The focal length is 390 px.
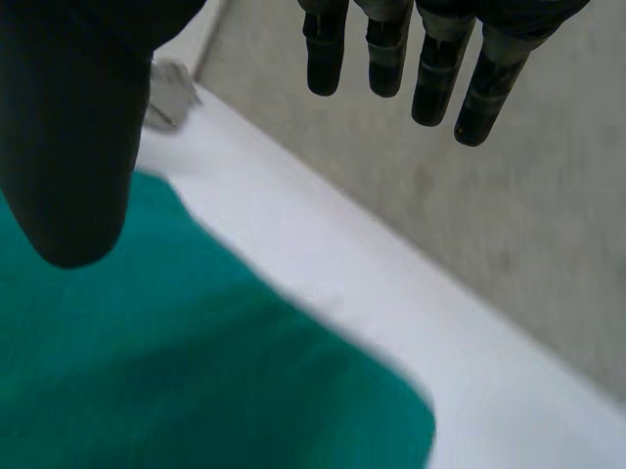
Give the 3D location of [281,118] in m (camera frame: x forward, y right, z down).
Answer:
(0.805, -0.059, -0.236)

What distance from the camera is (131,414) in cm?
16.9

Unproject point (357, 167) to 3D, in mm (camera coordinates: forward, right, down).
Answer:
(717, 89, -119)

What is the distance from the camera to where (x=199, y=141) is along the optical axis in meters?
0.544

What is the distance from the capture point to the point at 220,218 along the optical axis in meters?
0.379

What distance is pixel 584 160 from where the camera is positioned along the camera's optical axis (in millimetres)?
531

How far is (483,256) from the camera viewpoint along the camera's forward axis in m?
0.605

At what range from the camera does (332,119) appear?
742 millimetres

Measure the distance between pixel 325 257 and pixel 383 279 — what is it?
0.091 meters

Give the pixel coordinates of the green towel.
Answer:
[197,382]

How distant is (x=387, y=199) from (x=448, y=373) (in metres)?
0.378

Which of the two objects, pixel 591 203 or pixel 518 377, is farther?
pixel 591 203

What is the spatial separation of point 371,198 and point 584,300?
0.358m

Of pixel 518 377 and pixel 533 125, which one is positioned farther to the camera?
pixel 533 125

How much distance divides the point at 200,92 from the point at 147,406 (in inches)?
31.84

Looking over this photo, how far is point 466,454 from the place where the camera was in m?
0.272

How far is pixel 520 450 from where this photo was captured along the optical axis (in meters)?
0.317

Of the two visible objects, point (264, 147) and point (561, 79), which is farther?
point (264, 147)
